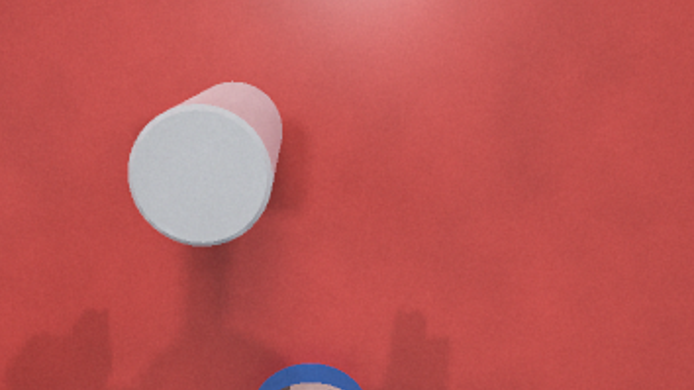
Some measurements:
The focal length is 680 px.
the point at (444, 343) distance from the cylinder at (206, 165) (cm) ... 13.6
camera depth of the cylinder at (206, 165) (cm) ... 14.8
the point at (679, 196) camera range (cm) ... 24.4
